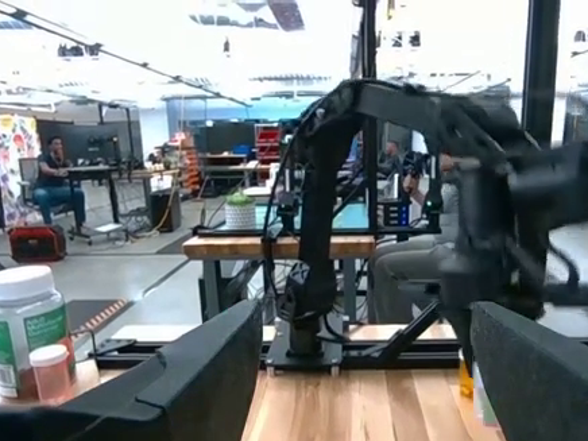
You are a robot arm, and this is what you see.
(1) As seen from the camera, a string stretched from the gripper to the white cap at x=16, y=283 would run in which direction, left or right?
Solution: left
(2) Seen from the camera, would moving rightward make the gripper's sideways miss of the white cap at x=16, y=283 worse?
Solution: yes
